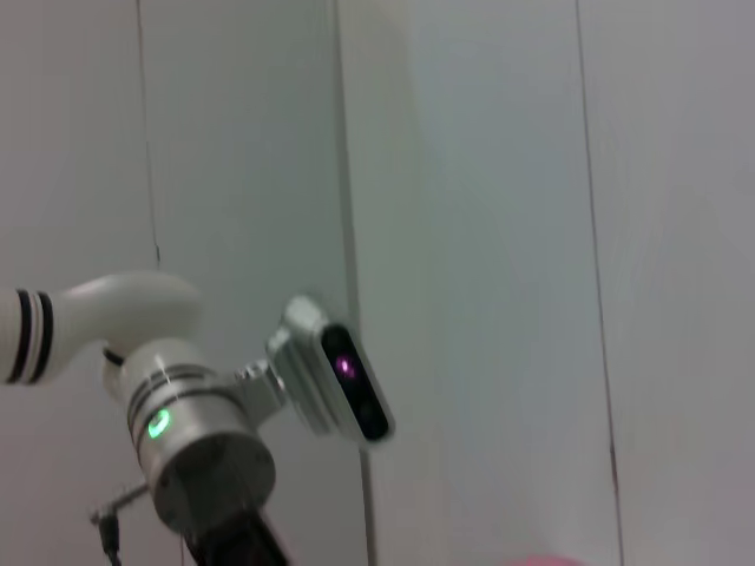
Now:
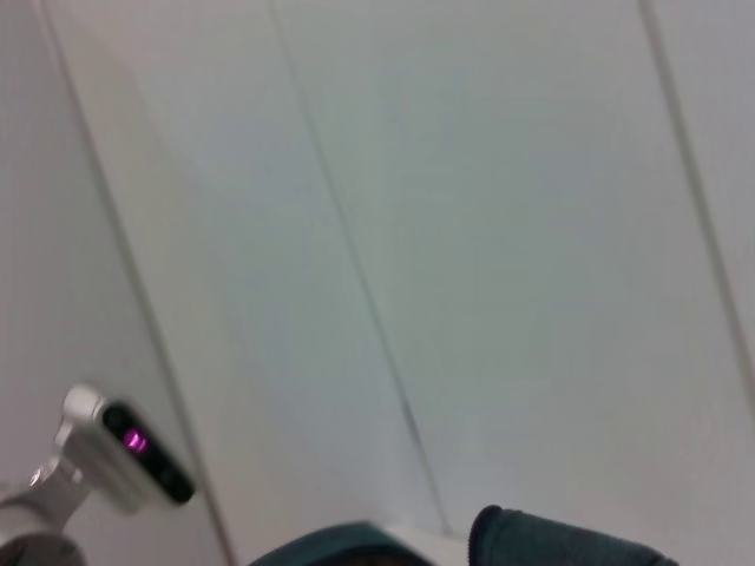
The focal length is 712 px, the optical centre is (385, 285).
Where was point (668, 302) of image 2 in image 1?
out of view
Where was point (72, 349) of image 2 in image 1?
[278, 284]
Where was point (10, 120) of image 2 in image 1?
[279, 56]
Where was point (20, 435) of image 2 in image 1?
[215, 350]
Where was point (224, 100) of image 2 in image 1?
[499, 67]
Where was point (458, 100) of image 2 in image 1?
out of view
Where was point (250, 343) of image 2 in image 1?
[451, 326]
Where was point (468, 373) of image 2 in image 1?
[714, 434]
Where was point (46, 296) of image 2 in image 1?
[269, 229]
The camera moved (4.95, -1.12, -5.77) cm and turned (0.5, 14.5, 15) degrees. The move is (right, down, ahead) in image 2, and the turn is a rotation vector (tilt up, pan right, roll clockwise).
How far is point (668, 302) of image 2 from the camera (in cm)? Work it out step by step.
Match in image 1: out of view, so can't triangulate
Depth by eye ≈ 46.0 cm
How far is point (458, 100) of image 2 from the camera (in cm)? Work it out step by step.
Match in image 1: out of view, so can't triangulate
Depth by eye ≈ 54.6 cm
